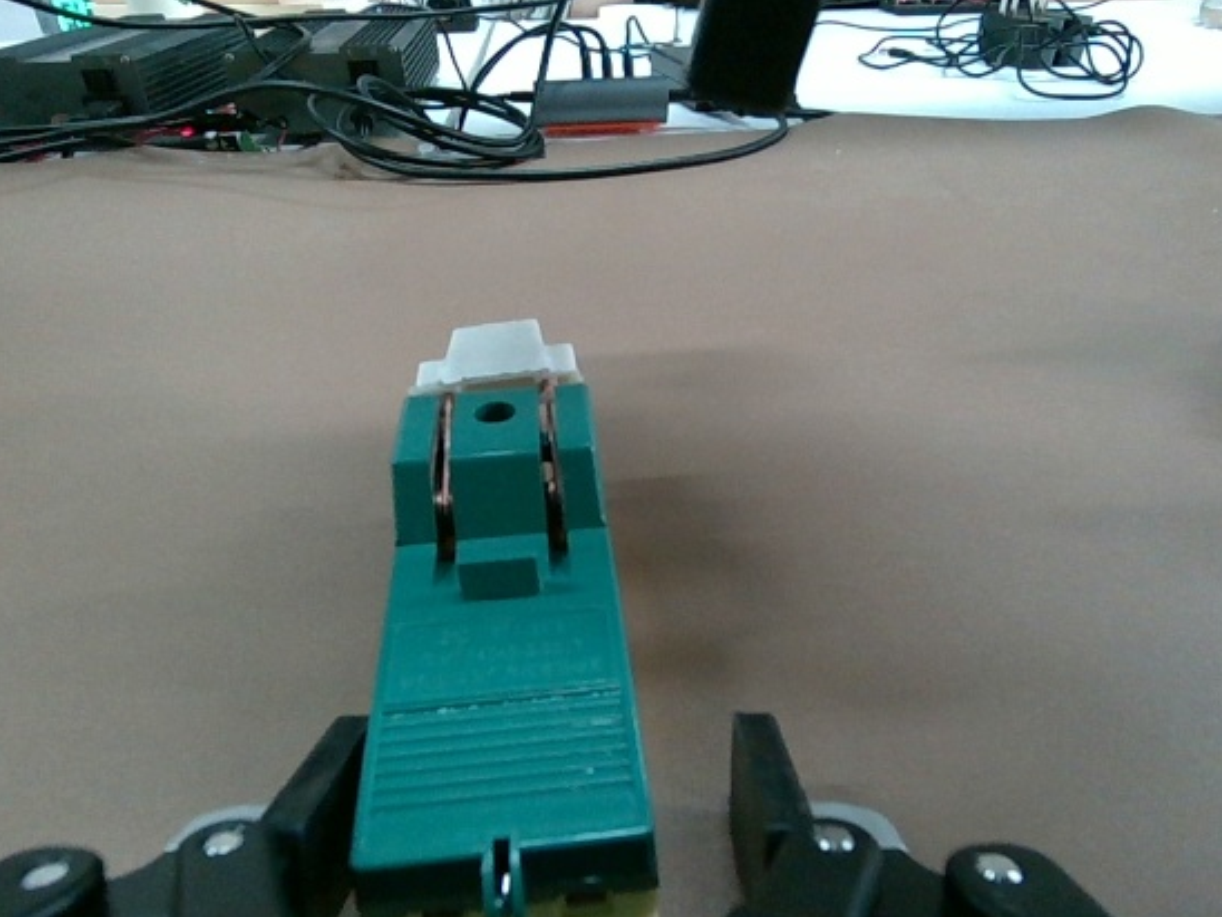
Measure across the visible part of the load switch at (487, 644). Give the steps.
Actual size ≈ 4.2 cm
Opposite edges: (381, 656), (625, 629)
Size in pixels = √((625 - 381)² + (656 - 629)²) = 245 px
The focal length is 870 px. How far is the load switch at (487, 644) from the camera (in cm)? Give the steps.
Depth = focal length × actual size / size in pixels = 870 × 4.2 / 245 = 14.9 cm
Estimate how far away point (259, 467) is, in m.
0.254
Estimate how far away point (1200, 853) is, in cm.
14.6
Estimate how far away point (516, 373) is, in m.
0.196
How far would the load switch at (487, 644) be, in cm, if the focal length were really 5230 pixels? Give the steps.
Depth = focal length × actual size / size in pixels = 5230 × 4.2 / 245 = 89.7 cm
